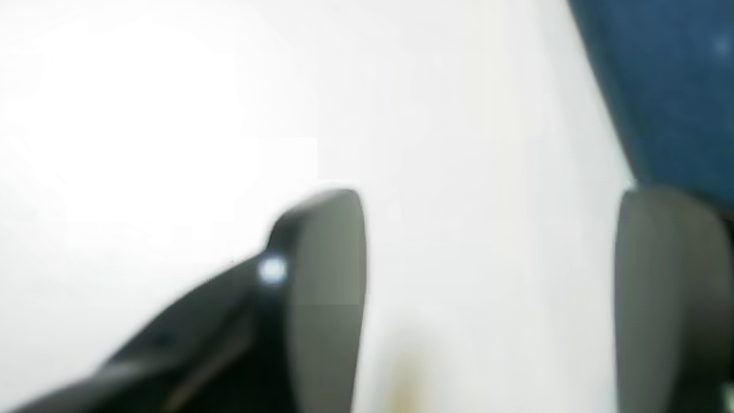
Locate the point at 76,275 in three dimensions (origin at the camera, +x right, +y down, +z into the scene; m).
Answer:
(-0.049, 0.012, 0.133)

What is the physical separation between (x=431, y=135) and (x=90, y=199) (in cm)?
6.3

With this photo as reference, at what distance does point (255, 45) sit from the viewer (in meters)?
0.148

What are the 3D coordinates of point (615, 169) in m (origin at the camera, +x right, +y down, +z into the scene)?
(0.051, -0.008, 0.141)

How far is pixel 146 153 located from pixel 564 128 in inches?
3.15

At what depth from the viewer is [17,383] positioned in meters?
0.127

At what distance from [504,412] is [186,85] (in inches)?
3.37

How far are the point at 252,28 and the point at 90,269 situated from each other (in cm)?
5.5

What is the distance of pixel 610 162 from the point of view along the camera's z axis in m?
0.142

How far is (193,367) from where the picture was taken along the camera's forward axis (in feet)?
0.254

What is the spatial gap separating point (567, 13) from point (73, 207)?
0.104m

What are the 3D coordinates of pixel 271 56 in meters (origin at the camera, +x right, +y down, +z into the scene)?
(-0.017, -0.028, 0.147)

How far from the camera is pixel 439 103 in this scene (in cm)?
14.5

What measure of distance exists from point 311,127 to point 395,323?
1.62 inches

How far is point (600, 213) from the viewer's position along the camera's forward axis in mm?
138

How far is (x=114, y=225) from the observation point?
0.136 metres

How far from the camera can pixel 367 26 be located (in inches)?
5.90

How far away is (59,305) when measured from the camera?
13.1cm
